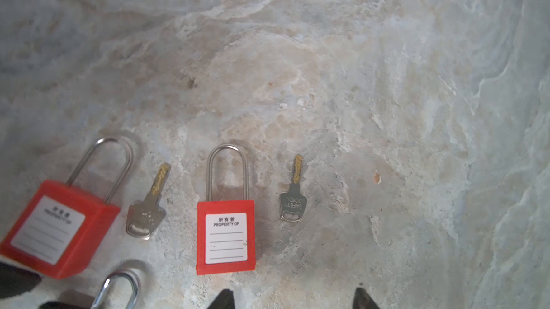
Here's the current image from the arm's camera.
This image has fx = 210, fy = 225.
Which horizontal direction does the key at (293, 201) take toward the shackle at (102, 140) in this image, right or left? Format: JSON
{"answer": "left"}
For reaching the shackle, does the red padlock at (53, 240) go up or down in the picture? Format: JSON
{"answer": "up"}
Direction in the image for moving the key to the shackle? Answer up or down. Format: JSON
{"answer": "up"}
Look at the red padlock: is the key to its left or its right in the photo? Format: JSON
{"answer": "right"}
